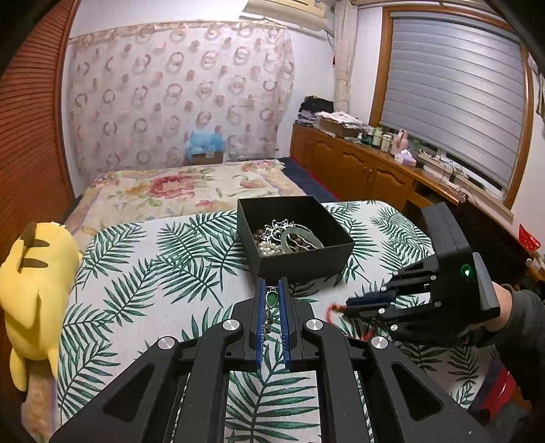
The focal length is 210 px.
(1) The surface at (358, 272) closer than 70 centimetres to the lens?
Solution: yes
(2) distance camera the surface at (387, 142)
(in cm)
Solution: It's about 149.1 centimetres away.
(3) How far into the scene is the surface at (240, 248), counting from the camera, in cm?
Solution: I'd estimate 30.7 centimetres.
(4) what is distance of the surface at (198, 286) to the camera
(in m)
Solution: 0.241 metres or so.
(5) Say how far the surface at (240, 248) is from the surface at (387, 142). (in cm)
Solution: My estimate is 176.5 centimetres.
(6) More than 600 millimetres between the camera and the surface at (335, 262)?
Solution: no
